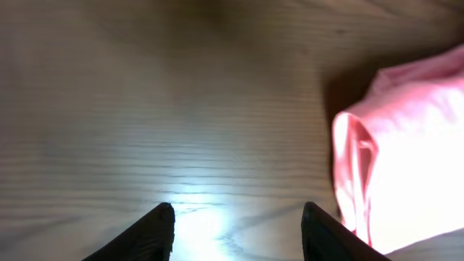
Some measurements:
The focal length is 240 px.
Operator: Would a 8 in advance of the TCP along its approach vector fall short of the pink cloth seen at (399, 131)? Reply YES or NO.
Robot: NO
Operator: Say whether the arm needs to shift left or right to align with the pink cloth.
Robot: The pink cloth? right.
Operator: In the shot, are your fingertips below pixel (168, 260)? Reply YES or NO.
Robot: NO.
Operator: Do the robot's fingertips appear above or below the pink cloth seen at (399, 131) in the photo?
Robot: The robot's fingertips appear below the pink cloth seen at (399, 131) in the photo.
